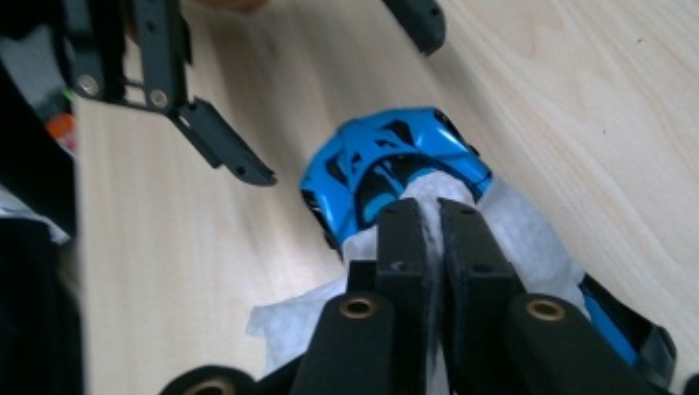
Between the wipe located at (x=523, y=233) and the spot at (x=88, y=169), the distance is 23.3 cm.
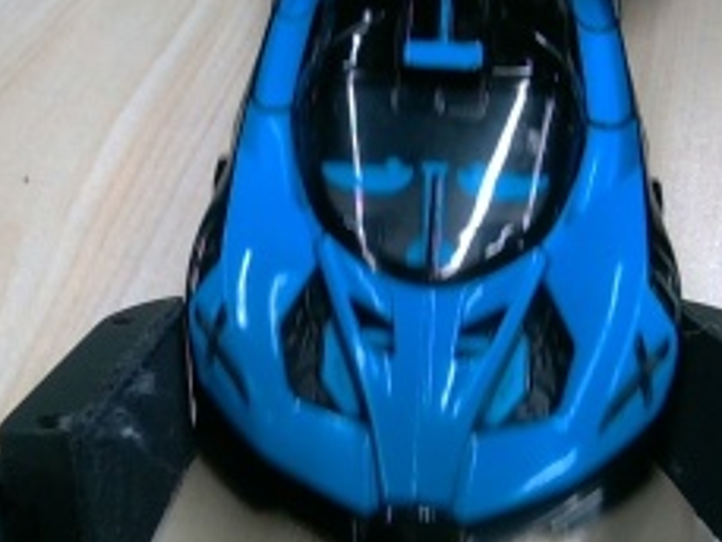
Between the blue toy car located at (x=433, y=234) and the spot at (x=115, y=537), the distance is 5.0 cm.
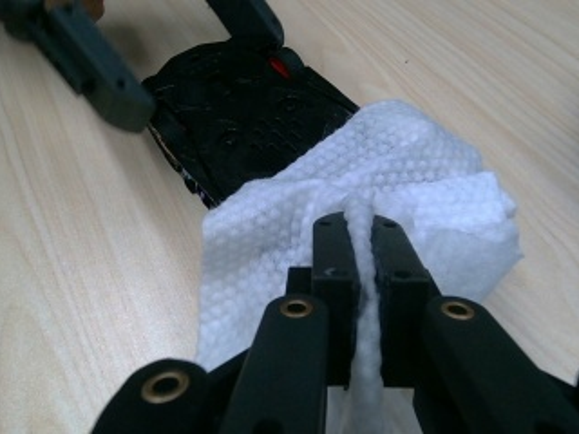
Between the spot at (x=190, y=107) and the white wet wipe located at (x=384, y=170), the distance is 8.2 cm.
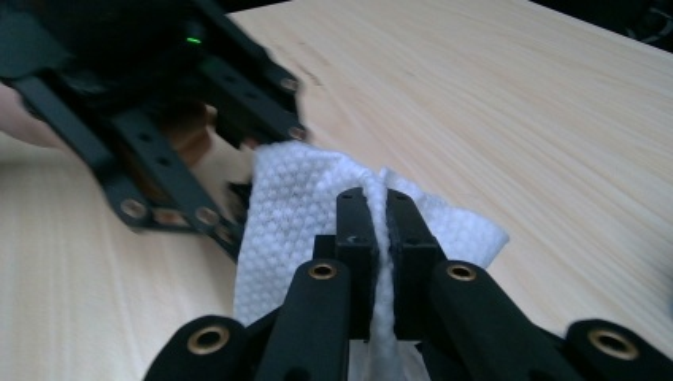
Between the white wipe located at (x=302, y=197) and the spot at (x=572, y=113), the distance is 27.0 cm.
